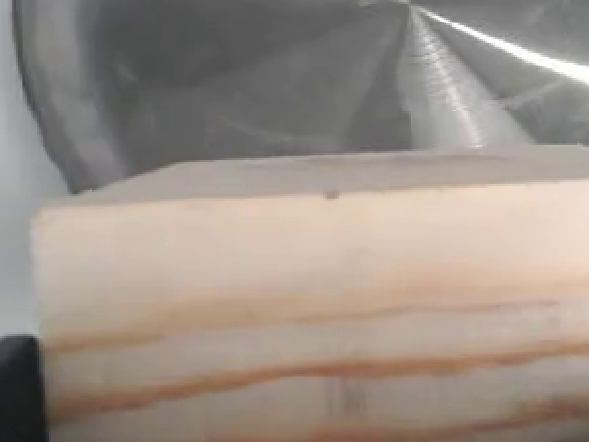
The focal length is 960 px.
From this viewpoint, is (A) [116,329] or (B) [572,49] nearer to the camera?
(A) [116,329]

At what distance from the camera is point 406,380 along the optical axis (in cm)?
10.1

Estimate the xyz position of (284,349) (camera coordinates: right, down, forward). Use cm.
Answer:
(-0.1, 1.3, 10.2)

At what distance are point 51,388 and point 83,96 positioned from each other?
0.221m

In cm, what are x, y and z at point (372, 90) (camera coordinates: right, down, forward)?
(2.6, -4.3, 31.9)

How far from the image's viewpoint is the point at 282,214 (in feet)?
0.326

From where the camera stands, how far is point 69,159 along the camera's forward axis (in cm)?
30.6

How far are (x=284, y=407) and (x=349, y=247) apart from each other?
0.018m

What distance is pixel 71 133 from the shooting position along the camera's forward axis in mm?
309

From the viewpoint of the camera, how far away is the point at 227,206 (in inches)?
3.93

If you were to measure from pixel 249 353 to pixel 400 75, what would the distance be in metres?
0.230

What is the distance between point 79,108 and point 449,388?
0.767 ft

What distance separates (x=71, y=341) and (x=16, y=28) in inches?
9.28

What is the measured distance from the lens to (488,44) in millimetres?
323

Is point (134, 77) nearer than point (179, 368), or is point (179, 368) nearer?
point (179, 368)

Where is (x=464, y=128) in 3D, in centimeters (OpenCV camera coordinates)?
(5.6, -3.1, 31.5)

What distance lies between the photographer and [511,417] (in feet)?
0.333

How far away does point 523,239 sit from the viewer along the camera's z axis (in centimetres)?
9.9

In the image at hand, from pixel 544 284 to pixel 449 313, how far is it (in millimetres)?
10

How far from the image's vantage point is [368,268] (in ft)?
0.328

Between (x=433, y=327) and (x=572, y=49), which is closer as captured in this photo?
(x=433, y=327)
